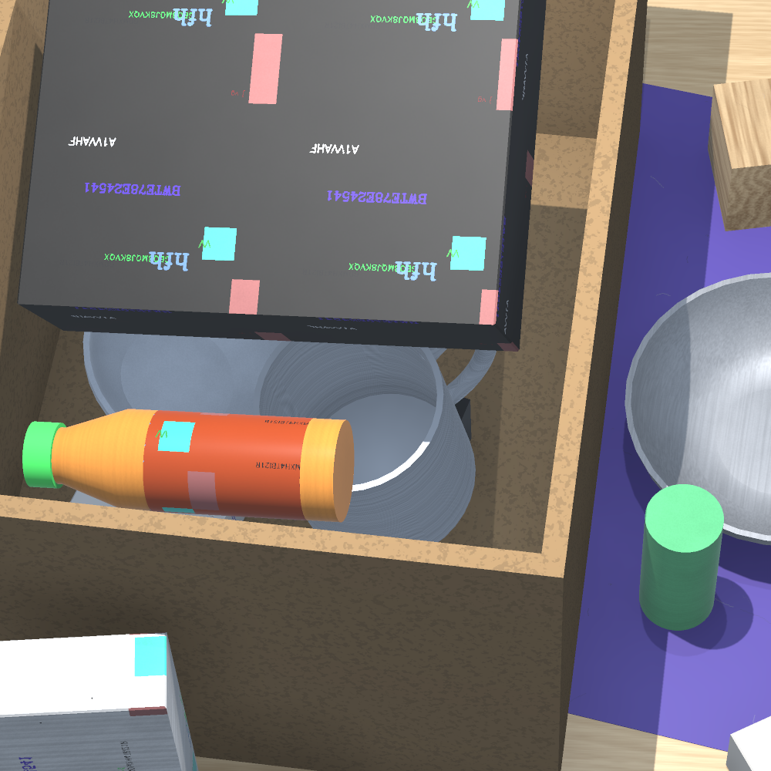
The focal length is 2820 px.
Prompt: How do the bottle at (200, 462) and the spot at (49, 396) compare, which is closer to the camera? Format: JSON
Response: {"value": "bottle at (200, 462)"}

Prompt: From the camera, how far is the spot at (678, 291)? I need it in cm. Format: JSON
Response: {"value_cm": 149}

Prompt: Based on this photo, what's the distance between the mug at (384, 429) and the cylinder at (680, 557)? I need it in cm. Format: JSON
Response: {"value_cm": 17}

